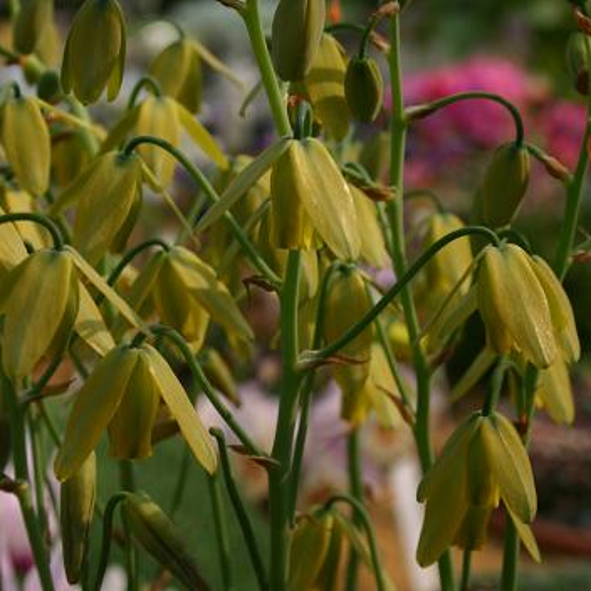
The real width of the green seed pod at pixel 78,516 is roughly 0.6 centimeters.
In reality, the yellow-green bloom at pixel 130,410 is 2.3 centimeters wide.
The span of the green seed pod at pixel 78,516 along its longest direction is 2.6 centimeters.
